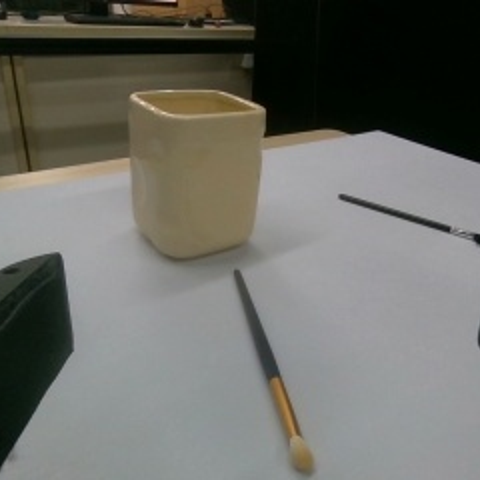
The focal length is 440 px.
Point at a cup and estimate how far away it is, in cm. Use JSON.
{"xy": [195, 127], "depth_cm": 27.6}
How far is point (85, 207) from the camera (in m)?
0.398
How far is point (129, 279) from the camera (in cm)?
30.5
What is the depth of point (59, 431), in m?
0.197
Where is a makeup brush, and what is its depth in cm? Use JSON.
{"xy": [301, 455], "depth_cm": 18.7}
